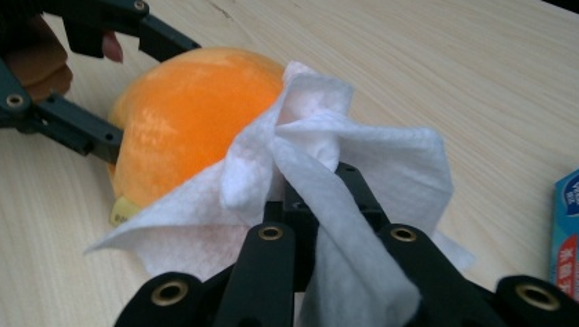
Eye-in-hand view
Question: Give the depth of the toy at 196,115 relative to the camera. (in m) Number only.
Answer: 0.127

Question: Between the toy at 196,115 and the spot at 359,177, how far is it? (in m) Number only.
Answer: 0.072

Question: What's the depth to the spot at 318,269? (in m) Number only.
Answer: 0.071

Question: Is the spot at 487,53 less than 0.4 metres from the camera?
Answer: yes

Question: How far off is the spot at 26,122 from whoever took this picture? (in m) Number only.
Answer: 0.126

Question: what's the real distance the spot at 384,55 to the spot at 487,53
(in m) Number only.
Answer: 0.108

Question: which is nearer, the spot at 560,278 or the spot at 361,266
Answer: spot at 361,266

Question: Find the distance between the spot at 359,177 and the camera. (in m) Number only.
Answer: 0.100

